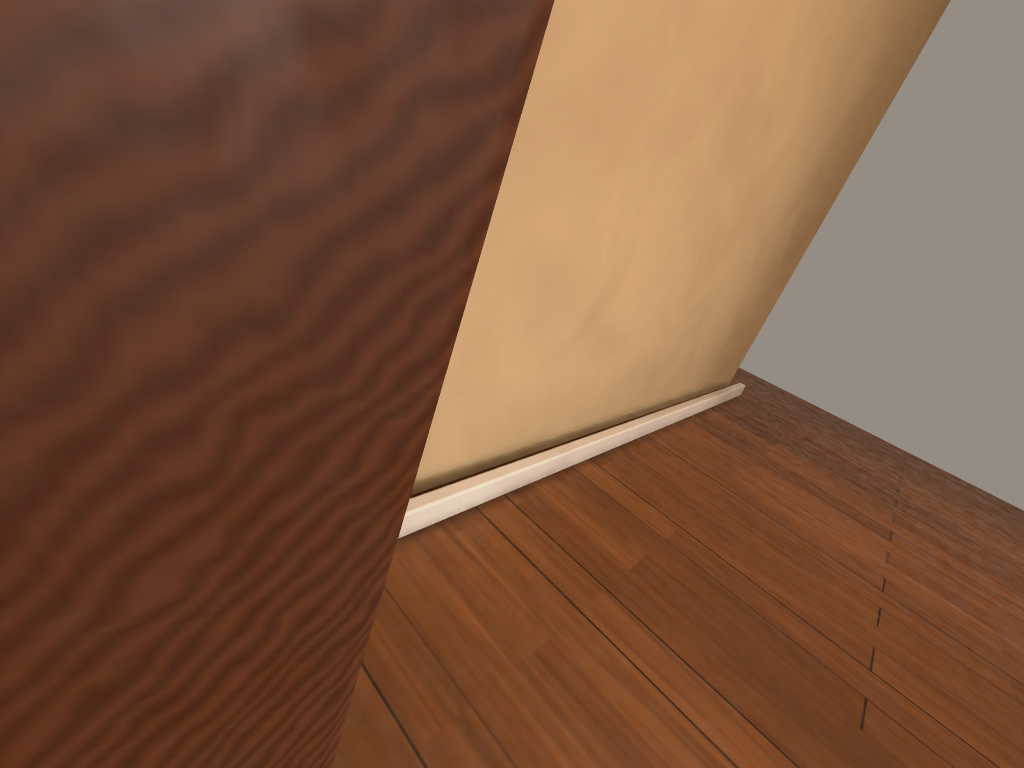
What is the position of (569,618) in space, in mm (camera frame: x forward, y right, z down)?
(1165, 145, 589)

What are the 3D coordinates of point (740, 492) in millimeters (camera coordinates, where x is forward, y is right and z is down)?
(2069, 1020, 484)

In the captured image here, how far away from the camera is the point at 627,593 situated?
1.30m

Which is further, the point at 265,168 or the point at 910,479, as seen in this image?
the point at 910,479

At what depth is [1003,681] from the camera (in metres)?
1.49

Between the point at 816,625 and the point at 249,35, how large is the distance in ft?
6.12

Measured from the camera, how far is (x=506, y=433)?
158.6cm

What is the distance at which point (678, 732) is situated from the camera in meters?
0.99

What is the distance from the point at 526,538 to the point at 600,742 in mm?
534

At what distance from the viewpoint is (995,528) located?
8.824 feet

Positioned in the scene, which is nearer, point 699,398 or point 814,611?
point 814,611

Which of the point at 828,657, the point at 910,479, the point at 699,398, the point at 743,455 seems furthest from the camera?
the point at 910,479

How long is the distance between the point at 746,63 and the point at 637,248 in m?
0.64

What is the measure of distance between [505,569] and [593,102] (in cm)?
118.6

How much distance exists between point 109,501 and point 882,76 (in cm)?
350.3

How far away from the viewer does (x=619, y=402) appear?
217.4cm

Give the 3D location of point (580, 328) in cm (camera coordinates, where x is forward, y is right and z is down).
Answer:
(157.5, 23.3, -18.9)

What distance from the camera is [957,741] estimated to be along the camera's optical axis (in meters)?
1.21

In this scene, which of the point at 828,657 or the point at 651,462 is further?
the point at 651,462

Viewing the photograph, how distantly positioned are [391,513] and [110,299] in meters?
0.17

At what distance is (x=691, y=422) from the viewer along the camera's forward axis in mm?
2641

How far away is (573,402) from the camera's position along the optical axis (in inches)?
72.02

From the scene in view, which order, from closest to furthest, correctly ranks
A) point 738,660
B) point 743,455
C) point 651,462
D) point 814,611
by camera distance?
point 738,660 → point 814,611 → point 651,462 → point 743,455
